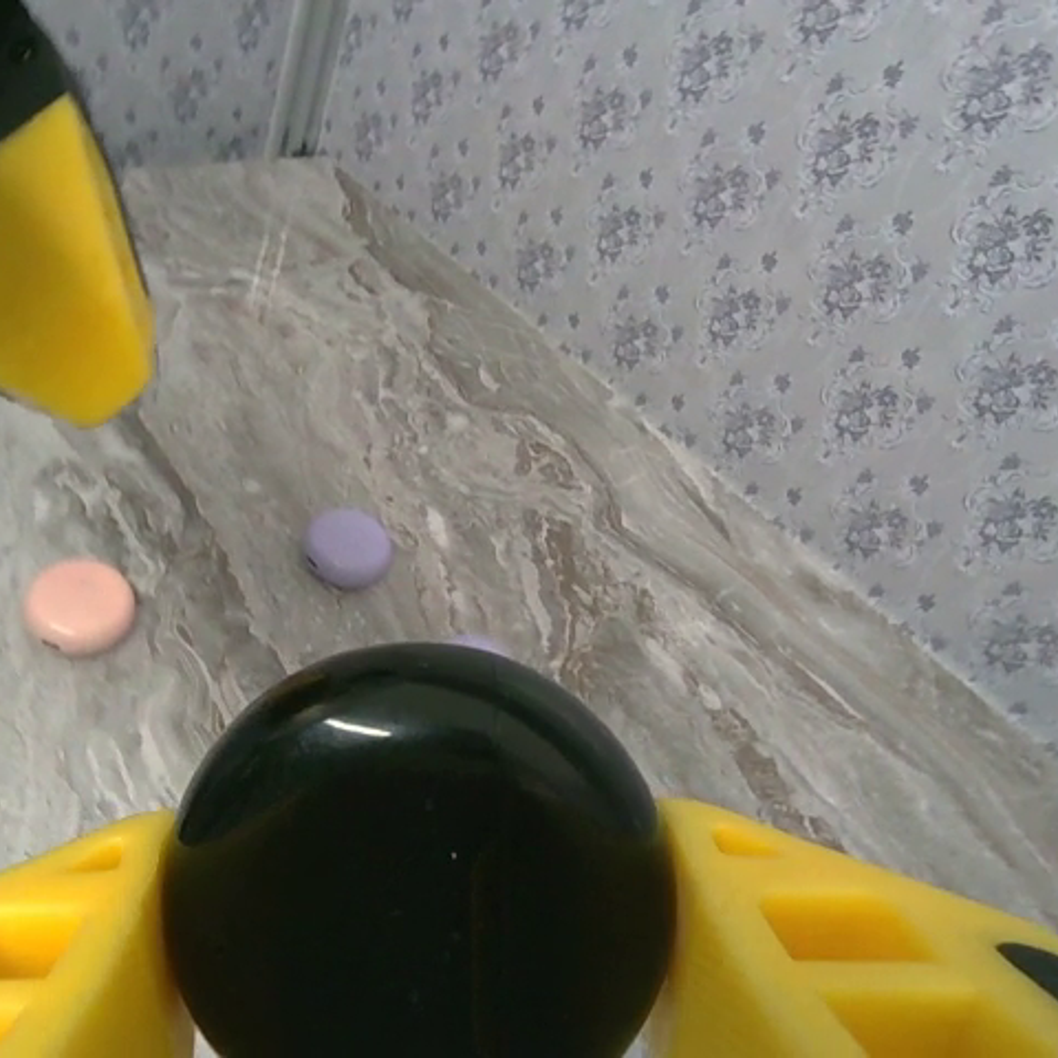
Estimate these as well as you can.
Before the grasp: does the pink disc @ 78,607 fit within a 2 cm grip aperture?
No.

